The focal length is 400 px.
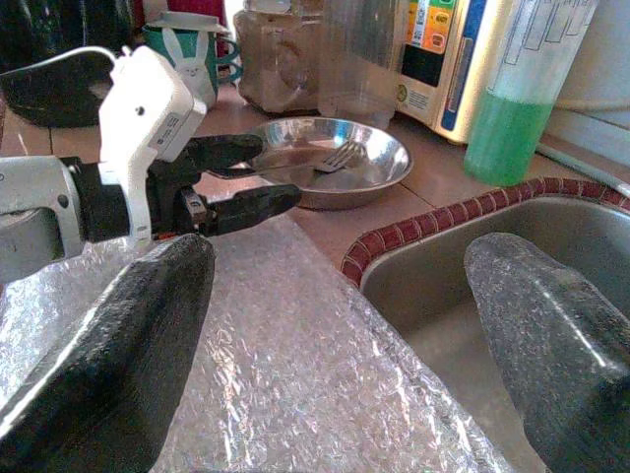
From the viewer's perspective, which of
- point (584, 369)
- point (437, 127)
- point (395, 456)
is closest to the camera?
point (584, 369)

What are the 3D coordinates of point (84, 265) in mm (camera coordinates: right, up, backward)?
(-142, -21, -243)

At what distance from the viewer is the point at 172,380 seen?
0.240ft

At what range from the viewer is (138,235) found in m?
0.23

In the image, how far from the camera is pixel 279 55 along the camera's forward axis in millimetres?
441

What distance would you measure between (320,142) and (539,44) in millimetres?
209

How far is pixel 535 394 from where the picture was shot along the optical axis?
72 mm

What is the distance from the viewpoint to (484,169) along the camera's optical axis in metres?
0.38

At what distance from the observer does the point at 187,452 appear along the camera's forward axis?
0.519ft

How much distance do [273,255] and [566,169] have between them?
1.132ft

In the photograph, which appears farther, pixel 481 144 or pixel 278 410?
pixel 481 144

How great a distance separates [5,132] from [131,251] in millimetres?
305

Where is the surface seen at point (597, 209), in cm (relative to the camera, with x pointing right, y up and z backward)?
(27.8, 2.2, -38.5)

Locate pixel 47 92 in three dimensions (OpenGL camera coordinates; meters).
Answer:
(-0.282, 0.148, -0.416)

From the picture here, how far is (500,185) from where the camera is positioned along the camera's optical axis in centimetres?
38.0

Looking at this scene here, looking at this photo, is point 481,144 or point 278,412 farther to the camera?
point 481,144

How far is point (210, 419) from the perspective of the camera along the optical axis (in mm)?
169

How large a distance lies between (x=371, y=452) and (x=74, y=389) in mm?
136

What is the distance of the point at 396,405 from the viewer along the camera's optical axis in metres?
0.17

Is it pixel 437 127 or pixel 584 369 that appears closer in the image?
pixel 584 369

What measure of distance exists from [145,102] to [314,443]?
0.18 meters

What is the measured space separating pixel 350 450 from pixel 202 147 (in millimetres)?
212

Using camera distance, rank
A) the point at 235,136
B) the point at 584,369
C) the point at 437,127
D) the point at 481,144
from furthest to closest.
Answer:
1. the point at 437,127
2. the point at 481,144
3. the point at 235,136
4. the point at 584,369
